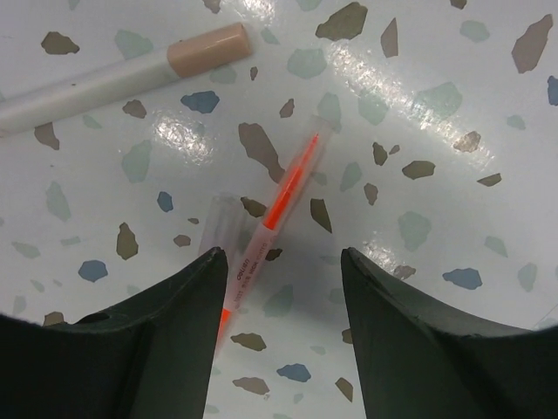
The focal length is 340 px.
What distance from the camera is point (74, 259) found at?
173 mm

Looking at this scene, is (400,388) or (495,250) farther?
(495,250)

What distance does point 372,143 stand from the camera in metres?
0.148

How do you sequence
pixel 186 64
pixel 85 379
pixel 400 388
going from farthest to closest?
pixel 186 64 → pixel 400 388 → pixel 85 379

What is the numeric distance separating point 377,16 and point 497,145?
7.4cm

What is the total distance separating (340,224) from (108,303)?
0.423ft

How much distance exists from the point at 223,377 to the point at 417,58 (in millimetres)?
188

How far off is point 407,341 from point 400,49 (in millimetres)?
114

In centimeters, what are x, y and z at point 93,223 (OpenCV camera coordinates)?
(-9.4, 0.4, 16.6)

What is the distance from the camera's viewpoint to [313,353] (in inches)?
7.32

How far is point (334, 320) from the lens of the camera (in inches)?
7.03

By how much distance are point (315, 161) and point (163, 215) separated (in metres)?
0.076

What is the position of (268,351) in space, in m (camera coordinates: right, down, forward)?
(-0.009, 0.074, 0.187)

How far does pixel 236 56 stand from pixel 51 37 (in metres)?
0.077

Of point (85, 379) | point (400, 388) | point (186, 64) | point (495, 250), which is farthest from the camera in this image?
point (495, 250)

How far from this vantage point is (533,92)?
0.138 meters

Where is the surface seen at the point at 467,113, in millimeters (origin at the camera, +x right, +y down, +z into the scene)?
(76, -42, 142)

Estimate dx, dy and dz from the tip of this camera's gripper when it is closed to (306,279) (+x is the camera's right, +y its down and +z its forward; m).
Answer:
(0.012, 0.014, 0.022)

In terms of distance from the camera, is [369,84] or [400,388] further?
[369,84]

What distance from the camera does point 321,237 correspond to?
0.164m

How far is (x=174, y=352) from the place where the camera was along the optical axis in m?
0.083

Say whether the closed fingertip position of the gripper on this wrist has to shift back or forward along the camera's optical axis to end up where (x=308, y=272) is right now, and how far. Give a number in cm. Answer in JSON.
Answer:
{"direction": "forward", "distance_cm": 2.1}

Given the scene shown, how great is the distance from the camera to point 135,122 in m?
0.149

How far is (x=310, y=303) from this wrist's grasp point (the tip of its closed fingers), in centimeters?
4.1

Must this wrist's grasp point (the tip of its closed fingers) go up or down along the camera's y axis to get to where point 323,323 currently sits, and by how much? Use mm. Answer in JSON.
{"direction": "down", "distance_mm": 39}

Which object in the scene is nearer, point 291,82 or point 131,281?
point 291,82

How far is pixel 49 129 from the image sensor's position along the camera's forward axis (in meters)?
0.152
